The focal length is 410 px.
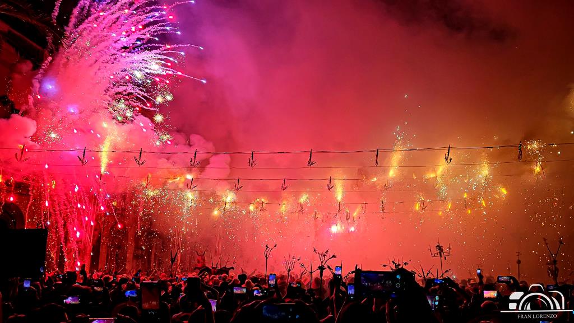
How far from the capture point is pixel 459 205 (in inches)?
1184

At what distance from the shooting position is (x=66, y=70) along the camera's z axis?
16.0 m

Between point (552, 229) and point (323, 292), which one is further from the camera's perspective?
point (552, 229)

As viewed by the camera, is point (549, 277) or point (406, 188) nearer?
point (549, 277)

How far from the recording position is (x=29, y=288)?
28.2 ft

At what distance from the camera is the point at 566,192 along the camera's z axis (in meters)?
25.2

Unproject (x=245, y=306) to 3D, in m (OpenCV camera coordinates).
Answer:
(-0.58, 2.03, 5.69)

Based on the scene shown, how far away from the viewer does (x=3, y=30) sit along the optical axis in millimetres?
16281

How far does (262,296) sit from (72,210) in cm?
1457

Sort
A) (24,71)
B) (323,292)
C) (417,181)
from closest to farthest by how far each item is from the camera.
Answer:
(323,292) < (24,71) < (417,181)

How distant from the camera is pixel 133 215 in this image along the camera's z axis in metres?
27.6

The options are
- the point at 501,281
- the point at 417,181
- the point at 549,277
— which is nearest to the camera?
the point at 501,281

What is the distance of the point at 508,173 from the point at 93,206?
26.5 meters

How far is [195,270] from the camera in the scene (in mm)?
24844

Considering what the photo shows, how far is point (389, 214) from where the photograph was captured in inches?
1337

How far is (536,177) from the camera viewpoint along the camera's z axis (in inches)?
1057

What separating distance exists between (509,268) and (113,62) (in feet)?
86.1

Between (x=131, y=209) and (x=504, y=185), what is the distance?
1000 inches

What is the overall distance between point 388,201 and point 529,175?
10407 millimetres

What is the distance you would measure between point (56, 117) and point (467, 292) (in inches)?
686

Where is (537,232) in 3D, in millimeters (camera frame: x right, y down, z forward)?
(16190, 4595, 26312)

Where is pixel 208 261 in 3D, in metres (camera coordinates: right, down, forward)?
(-6.90, 8.85, 35.97)

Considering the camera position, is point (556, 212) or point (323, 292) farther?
point (556, 212)
